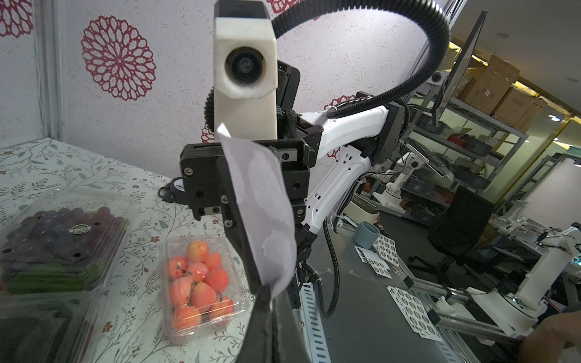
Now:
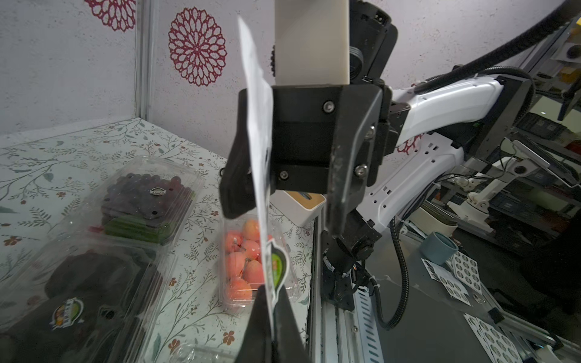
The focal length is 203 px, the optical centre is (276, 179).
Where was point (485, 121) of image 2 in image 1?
[380, 135]
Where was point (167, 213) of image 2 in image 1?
[95, 252]
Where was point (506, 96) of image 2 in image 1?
[391, 118]
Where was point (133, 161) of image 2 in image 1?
[43, 195]
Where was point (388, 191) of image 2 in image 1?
[319, 197]
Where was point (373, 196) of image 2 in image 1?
[307, 202]
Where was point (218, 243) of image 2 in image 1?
[161, 272]
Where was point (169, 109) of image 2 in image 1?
[89, 126]
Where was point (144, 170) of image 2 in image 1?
[61, 203]
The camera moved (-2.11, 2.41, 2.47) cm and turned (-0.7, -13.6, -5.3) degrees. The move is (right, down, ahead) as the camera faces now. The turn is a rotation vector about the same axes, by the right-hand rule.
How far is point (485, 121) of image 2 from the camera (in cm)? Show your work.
In image 1: (380, 135)
Lens distortion: small
Without the rotation = (380, 135) rotated by (0.7, 13.6, 5.3) degrees = (456, 138)
Disparity in x = 456 - 485 = -29 px
Pixels from centre = 456 - 276 = 180 px
Depth = (focal length * move right - pixels from centre * move ahead) / disparity = (203 * (-2.11) - 180 * 2.47) / (-29) = (-428.33 - 444.6) / (-29) = -872.93 / (-29) = 30.1 cm
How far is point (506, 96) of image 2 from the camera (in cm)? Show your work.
In image 1: (391, 118)
Lens distortion: small
Without the rotation = (391, 118) rotated by (0.7, 13.6, 5.3) degrees = (474, 119)
Disparity in x = 474 - 506 = -32 px
Pixels from centre = 474 - 276 = 198 px
Depth = (focal length * move right - pixels from centre * move ahead) / disparity = (203 * (-2.11) - 198 * 2.47) / (-32) = (-428.33 - 489.06) / (-32) = -917.39 / (-32) = 28.7 cm
